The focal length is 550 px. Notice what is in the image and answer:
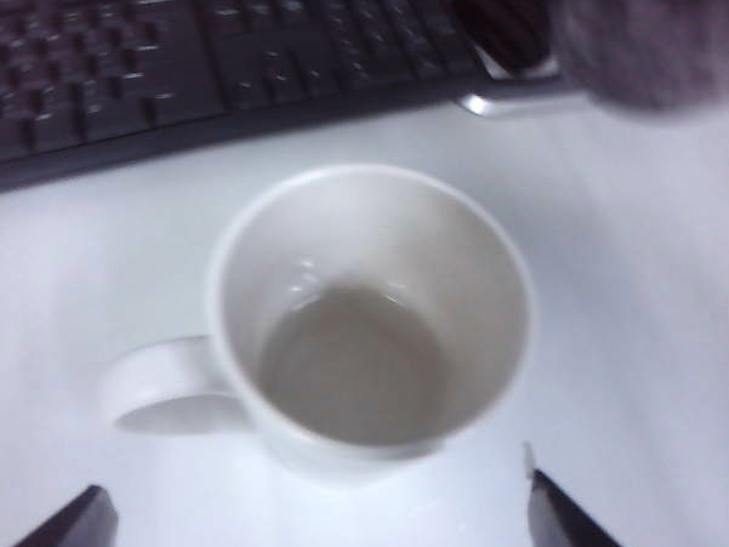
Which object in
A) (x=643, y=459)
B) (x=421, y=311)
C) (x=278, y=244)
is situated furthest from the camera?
(x=643, y=459)

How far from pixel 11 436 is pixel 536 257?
10.17 inches

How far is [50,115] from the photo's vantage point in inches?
10.77

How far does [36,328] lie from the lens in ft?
0.819

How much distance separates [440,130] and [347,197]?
0.181 metres

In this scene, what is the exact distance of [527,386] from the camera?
262 mm

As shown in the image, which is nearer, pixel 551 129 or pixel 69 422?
pixel 69 422

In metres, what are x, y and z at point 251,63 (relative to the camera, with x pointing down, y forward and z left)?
(-0.114, 0.302, 0.061)

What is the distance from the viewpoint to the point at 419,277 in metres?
0.190

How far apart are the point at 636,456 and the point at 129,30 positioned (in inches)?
13.23

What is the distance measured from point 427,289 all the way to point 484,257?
3.6cm

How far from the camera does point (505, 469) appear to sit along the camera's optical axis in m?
0.244

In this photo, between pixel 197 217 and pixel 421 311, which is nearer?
pixel 421 311

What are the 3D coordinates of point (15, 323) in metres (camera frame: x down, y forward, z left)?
(0.022, 0.250, 0.157)

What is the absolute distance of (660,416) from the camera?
263mm

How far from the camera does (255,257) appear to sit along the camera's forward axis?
0.161 metres

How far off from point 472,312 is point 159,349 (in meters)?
0.092

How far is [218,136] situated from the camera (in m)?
0.289

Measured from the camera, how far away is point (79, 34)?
0.298 meters

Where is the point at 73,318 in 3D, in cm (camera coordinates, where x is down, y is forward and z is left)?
(2.0, 25.3, 13.3)

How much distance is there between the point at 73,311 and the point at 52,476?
0.072 m

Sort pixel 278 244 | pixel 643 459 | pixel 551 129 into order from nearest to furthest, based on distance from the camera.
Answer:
pixel 278 244 → pixel 643 459 → pixel 551 129

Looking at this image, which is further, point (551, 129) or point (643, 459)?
point (551, 129)
